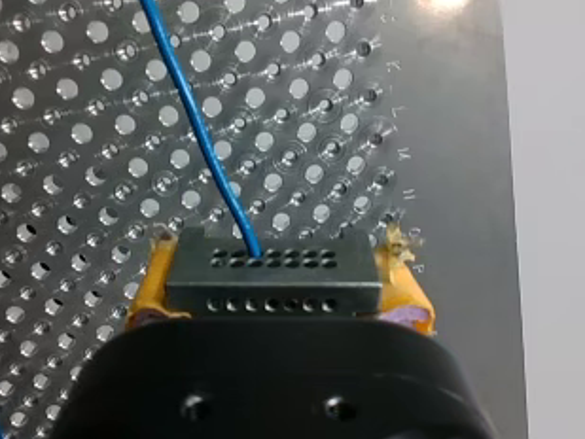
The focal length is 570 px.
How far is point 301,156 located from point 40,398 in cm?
18.8

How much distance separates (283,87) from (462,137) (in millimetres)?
87

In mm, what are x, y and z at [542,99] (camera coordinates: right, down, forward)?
(116, -56, 271)

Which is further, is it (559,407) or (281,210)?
(559,407)

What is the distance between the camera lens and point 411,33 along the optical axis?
25.1cm

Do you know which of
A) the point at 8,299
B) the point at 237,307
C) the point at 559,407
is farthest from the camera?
the point at 559,407

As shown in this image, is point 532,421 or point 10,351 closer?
point 10,351

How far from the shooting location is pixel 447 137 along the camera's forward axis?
267 mm

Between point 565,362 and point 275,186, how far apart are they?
0.191 m

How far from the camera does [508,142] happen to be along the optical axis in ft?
0.885

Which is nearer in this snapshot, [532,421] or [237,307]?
[237,307]

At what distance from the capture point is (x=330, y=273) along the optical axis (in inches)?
4.76

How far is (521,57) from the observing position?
264 millimetres

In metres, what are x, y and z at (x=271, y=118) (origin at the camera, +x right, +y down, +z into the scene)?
(-0.010, -0.046, 0.258)

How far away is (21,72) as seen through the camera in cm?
24.4

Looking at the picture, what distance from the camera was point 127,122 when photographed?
0.833 ft

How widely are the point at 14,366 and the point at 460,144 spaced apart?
0.823 ft

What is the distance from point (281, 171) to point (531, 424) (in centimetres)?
20.9

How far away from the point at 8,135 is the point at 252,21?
0.395 ft

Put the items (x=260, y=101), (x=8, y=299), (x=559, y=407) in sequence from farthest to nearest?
(x=559, y=407)
(x=8, y=299)
(x=260, y=101)

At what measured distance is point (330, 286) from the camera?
11.8 cm

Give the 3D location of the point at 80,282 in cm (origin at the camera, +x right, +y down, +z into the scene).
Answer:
(-10.5, 3.1, 27.6)

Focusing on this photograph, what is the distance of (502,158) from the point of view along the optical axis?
0.272 m
